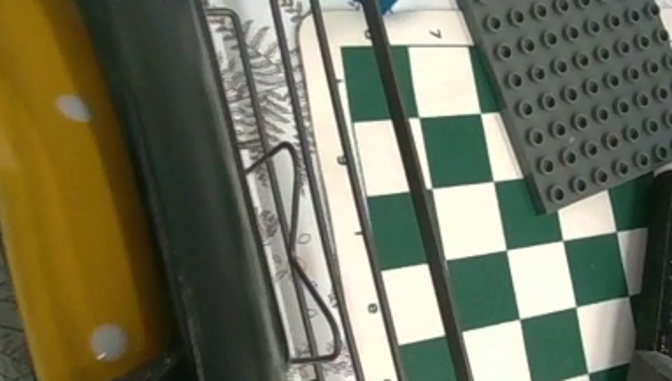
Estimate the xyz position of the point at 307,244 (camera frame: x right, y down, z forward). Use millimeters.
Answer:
(-12, 26, 360)

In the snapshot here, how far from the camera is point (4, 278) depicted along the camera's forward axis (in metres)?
0.319

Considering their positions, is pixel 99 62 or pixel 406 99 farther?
pixel 406 99

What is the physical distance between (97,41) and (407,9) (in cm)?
25.9

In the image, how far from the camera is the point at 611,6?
435 mm

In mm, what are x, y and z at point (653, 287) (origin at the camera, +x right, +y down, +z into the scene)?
(175, 53, 396)

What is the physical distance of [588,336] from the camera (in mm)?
399

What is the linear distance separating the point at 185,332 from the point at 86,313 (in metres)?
0.018

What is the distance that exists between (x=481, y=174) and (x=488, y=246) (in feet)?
0.126

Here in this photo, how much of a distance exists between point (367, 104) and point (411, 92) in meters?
0.026

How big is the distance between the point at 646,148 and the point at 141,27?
14.13 inches

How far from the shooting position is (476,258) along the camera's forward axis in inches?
15.17

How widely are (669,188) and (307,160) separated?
0.669 ft

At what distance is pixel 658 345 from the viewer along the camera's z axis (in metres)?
0.378

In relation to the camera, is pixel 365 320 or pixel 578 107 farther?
pixel 578 107

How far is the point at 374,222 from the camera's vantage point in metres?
0.372

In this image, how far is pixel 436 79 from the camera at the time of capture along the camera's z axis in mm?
398

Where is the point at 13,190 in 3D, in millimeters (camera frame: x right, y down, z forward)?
(-56, 0, 139)

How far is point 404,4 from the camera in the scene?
0.401m

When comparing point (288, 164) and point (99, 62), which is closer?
point (99, 62)

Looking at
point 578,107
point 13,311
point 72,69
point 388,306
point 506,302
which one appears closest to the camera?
point 72,69

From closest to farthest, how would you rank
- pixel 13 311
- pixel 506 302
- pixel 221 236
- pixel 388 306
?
pixel 221 236 → pixel 13 311 → pixel 388 306 → pixel 506 302

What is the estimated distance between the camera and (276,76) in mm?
371
